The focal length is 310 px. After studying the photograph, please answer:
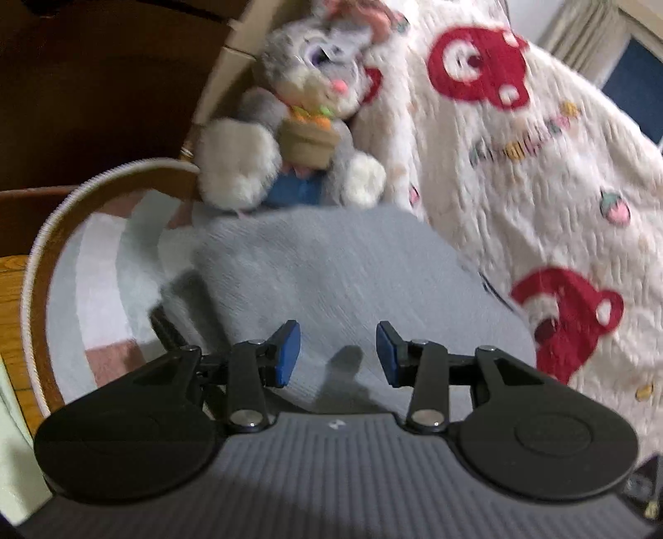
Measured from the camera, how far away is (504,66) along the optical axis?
0.445 metres

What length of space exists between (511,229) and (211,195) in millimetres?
462

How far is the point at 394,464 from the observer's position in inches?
1.87

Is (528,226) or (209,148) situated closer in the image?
(209,148)

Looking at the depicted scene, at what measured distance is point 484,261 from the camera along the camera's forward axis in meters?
0.494

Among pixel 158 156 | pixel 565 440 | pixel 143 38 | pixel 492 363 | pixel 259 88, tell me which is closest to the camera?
pixel 565 440

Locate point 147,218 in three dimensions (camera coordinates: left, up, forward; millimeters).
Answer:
(198, 38, 283)

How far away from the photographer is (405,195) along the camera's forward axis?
0.537 m

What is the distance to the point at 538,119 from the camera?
1.363 ft

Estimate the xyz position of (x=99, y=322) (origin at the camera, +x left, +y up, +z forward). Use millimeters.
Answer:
(217, -63, 219)

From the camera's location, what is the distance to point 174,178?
0.283 m

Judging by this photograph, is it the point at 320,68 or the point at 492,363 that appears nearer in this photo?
the point at 492,363

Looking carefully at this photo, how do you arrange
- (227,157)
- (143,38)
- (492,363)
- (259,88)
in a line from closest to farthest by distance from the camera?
(492,363), (143,38), (227,157), (259,88)

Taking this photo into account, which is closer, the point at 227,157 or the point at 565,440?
the point at 565,440

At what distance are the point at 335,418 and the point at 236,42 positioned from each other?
0.561 meters

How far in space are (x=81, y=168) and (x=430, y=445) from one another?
0.330 m

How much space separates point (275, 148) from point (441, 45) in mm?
443

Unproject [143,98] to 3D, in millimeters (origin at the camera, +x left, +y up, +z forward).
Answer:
(172, 141, 213)

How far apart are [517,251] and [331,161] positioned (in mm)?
343

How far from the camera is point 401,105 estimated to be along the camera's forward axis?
52.5 cm

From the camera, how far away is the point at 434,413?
0.198 feet

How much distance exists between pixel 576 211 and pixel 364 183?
1.185 feet

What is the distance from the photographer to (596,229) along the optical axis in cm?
36.6
